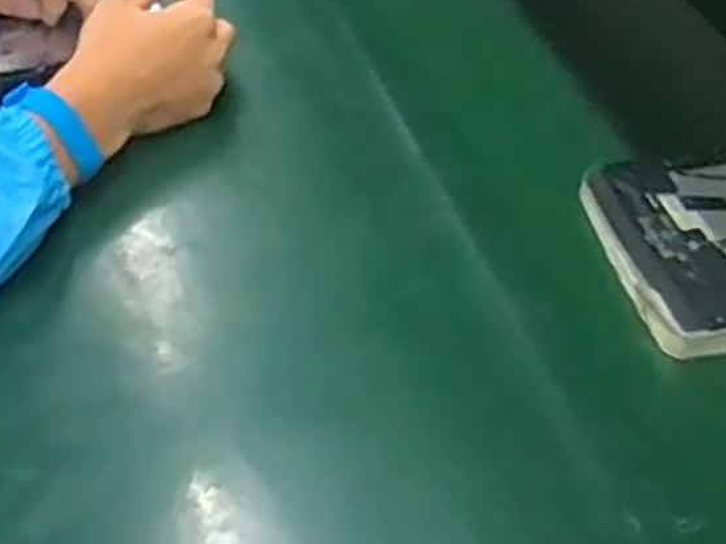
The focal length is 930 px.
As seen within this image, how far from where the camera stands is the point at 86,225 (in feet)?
1.971

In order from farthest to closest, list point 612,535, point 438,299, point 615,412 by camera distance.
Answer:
point 438,299, point 615,412, point 612,535

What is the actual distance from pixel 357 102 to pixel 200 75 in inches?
4.55

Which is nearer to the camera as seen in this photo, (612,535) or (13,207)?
(612,535)

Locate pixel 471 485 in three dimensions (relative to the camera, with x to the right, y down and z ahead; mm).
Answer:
(57, 111, 484)

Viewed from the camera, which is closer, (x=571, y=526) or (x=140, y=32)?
(x=571, y=526)

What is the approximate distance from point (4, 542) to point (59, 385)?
95 millimetres

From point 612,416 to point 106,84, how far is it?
37.0cm

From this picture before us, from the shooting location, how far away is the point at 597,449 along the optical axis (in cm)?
49.6

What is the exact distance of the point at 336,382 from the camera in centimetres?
52.7

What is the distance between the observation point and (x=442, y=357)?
21.24 inches

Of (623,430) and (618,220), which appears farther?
(618,220)

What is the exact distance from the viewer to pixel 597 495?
476 millimetres

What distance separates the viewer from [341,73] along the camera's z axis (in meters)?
0.705

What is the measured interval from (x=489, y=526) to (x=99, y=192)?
1.093 feet

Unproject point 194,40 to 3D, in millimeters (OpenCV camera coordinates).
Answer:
(-115, -159, 638)

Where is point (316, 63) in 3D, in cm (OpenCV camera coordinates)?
(-3.5, -15.9, 70.9)

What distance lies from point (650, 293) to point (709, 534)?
163 mm

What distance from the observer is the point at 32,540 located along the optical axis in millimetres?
450

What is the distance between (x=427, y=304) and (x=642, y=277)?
5.57 inches

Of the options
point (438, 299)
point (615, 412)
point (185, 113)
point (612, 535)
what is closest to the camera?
point (612, 535)

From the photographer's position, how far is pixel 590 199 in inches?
24.96

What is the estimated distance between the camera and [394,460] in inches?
19.51
